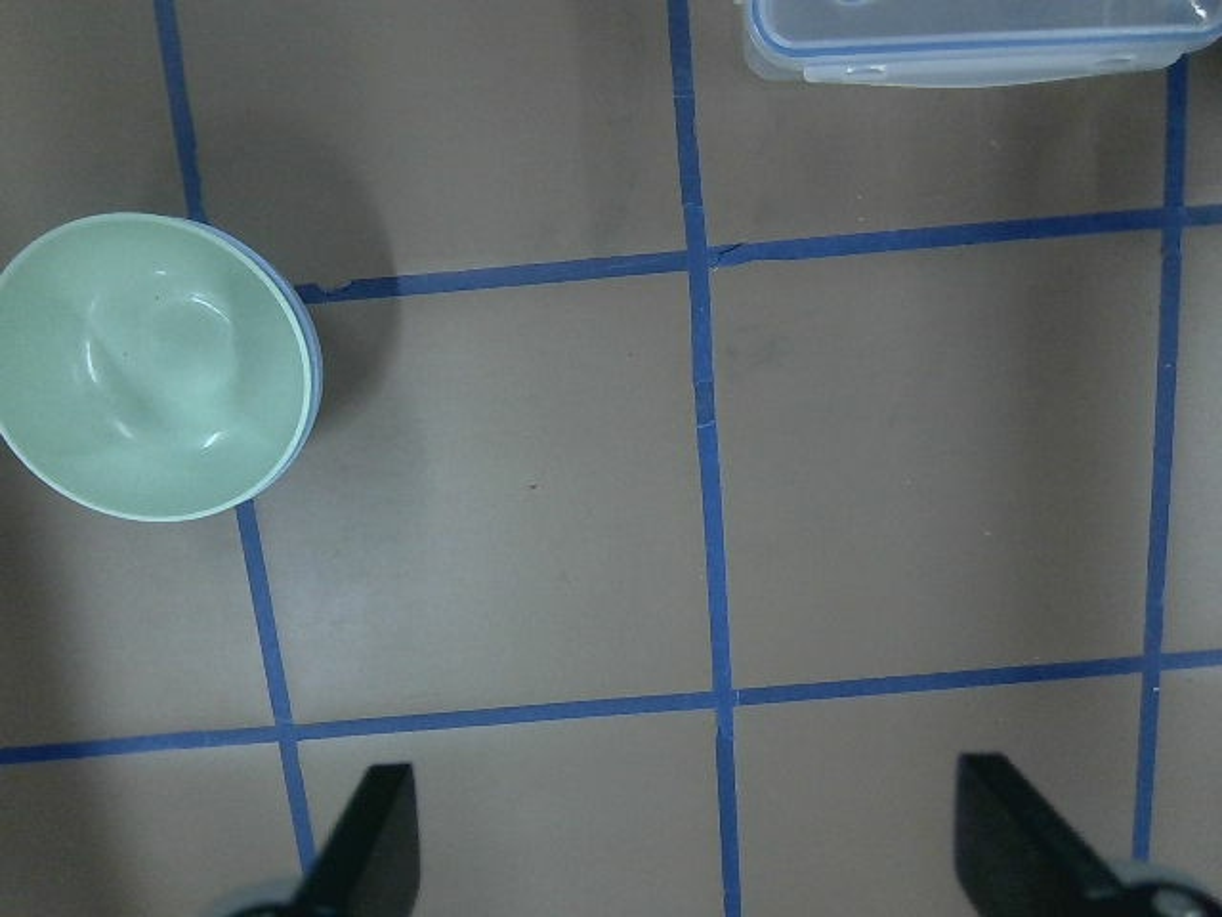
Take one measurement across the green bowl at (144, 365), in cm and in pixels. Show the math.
Actual size ≈ 13.6 cm
Edges: (161, 216), (161, 522)
Apparent size = 522 - 216 = 306 px
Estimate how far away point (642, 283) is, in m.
0.446
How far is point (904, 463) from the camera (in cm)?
46.3
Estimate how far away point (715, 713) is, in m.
0.495
